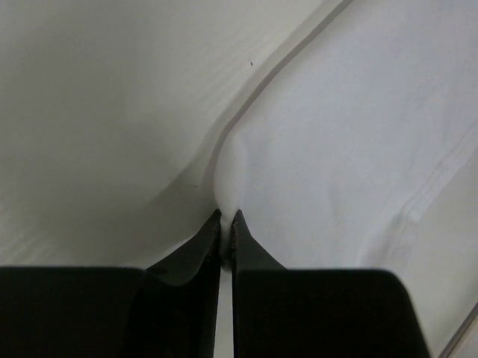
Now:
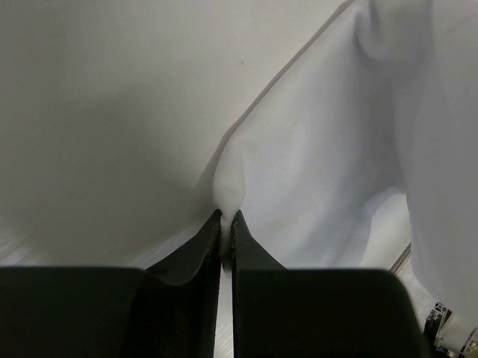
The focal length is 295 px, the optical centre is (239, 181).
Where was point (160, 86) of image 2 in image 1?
hidden
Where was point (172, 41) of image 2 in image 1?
hidden
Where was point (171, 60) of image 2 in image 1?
hidden
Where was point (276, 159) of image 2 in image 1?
hidden
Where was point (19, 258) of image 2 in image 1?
out of view
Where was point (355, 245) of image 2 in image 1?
hidden
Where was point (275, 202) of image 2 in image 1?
hidden
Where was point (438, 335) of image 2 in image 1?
out of view
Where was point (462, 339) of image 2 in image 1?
out of view
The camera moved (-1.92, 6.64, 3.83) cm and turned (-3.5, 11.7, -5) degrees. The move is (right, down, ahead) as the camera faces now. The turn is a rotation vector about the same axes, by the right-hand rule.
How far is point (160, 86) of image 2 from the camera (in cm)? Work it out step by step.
Match in image 1: hidden, so can't triangulate
Depth ≈ 11.1 cm
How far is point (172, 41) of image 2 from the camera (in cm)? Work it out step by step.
Match in image 1: hidden, so can't triangulate
Depth ≈ 10.8 cm
